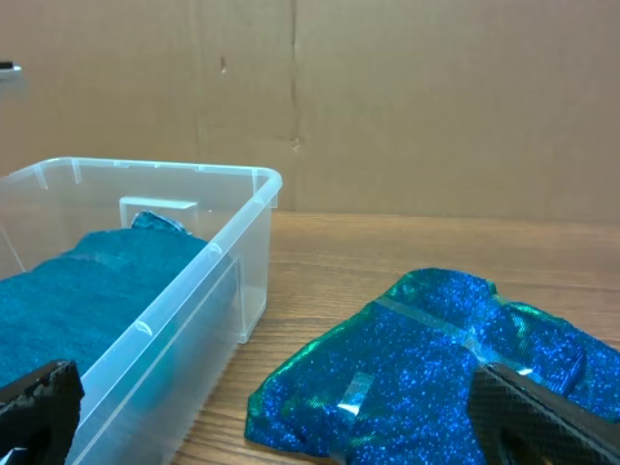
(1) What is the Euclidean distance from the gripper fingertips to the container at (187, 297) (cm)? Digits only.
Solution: 14.6
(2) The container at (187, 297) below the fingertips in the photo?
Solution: no
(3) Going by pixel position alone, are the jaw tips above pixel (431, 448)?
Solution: yes
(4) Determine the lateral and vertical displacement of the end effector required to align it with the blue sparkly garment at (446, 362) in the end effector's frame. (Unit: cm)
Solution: right by 11.6 / down by 12.9
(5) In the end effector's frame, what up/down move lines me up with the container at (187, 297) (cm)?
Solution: down by 6.0
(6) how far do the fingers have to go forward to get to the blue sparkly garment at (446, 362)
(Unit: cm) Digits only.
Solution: 15.1
